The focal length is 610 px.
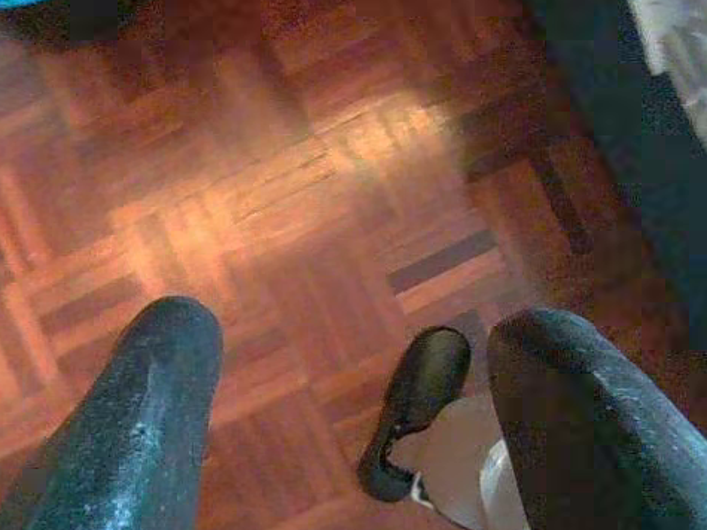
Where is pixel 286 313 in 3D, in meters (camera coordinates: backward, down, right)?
(-0.664, 0.054, -0.075)

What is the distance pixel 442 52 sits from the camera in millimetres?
685

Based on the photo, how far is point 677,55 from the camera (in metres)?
0.478

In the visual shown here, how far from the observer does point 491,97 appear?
683mm

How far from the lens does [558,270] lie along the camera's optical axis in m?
0.675

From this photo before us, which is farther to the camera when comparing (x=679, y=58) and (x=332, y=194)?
(x=332, y=194)

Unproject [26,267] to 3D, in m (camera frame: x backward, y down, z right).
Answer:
(-0.659, 0.002, -0.373)

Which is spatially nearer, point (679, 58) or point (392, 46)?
point (679, 58)

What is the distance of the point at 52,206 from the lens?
665 millimetres

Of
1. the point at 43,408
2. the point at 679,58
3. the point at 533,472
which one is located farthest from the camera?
the point at 43,408

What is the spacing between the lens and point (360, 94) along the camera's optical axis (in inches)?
26.78

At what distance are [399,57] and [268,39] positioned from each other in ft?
0.483

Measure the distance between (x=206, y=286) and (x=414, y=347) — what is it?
240 millimetres

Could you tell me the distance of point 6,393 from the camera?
25.49 inches

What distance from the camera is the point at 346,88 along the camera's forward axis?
68.0 cm

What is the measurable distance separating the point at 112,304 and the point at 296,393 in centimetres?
23.1

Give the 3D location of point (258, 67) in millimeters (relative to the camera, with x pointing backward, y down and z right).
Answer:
(-679, -220, -108)

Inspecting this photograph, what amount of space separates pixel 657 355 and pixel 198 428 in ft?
2.263

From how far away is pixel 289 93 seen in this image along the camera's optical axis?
679 millimetres

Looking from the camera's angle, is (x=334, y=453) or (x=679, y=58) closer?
(x=679, y=58)

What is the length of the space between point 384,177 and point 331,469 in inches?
12.91

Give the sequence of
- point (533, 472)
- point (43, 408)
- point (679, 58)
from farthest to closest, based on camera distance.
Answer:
point (43, 408) > point (679, 58) > point (533, 472)

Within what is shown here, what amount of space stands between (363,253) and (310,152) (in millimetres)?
127
